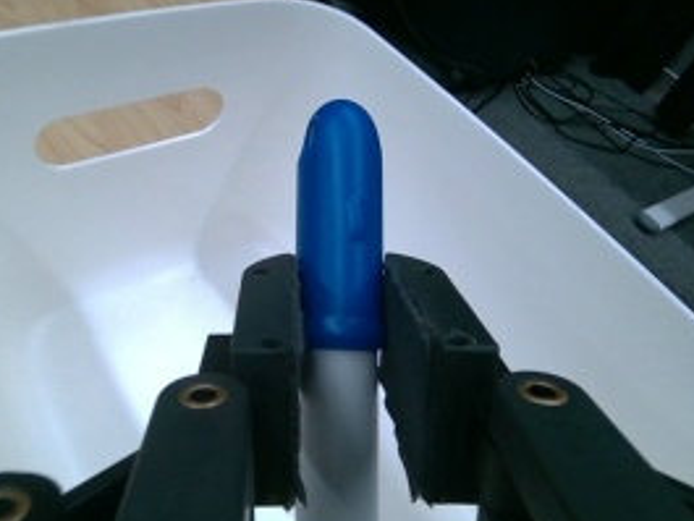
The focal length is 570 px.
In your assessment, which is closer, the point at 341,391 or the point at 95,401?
the point at 341,391

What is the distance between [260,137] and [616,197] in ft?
5.065

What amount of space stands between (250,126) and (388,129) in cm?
7.1

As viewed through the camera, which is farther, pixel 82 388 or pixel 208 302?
pixel 208 302

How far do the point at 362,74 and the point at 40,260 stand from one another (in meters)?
0.166

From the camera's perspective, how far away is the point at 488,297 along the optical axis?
23.2cm

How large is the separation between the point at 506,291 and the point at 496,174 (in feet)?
0.150

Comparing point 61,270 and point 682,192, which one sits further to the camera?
point 682,192

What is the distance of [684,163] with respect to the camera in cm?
180.6

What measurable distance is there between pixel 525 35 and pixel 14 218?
5.544 ft

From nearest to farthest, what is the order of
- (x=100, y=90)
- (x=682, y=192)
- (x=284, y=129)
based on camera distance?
1. (x=100, y=90)
2. (x=284, y=129)
3. (x=682, y=192)

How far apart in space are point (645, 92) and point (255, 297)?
224.8 cm

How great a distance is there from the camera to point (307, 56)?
249mm

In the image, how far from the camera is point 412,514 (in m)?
0.260

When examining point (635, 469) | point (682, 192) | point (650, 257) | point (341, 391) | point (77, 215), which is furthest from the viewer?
point (682, 192)

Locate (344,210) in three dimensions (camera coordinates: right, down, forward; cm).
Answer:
(-0.1, -0.9, 10.3)

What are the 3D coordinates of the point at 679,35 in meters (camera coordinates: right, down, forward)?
(1.025, -0.700, 1.865)

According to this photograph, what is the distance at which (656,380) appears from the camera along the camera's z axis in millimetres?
190

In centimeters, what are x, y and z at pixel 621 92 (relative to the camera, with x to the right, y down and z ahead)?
(90.5, -55.7, 197.7)

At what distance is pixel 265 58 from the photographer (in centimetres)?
24.5

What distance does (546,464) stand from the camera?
2.31 inches

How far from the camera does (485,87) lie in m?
1.738

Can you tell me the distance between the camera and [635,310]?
18.8cm
